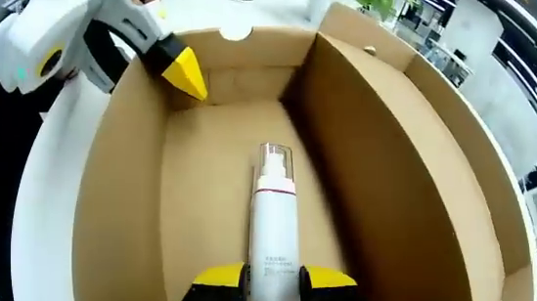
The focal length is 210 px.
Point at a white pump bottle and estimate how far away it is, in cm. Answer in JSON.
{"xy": [275, 263], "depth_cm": 11.0}
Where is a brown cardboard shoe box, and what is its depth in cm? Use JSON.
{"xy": [410, 208], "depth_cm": 9.7}
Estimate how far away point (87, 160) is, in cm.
6.6
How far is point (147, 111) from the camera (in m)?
0.135
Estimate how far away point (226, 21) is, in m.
0.390
